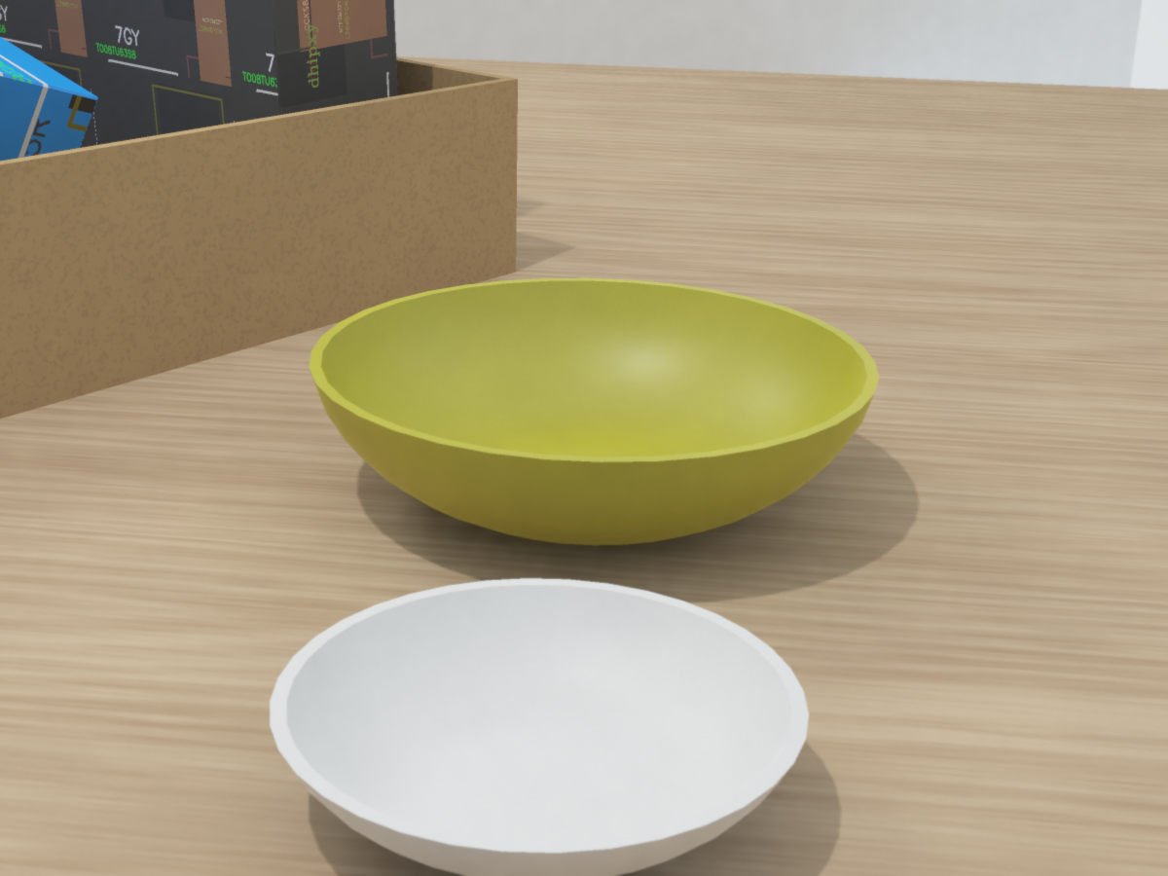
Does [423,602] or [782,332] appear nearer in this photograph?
[423,602]

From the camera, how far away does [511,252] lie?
2.191 ft

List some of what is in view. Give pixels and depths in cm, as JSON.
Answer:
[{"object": "bowl", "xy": [593, 402], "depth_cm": 51.1}]

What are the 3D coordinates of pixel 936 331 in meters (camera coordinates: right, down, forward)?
(0.126, -0.038, 0.614)

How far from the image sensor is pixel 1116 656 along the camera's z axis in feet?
1.276

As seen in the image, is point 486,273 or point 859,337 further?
point 486,273

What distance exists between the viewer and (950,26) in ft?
16.990

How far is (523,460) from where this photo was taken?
0.388 meters

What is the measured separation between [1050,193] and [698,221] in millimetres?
188

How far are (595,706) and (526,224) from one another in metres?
0.418

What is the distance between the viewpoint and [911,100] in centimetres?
105.0

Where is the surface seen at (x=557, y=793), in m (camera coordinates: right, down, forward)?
(-0.005, 0.067, 0.324)

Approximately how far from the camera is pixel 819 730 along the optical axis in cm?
35.6

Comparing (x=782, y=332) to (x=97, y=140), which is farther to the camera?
(x=97, y=140)

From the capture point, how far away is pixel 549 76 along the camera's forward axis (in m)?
1.100

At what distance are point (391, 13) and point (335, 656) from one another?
357 millimetres

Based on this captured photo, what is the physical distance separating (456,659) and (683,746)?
0.171 feet

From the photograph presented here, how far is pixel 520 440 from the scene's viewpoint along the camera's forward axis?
49.3cm
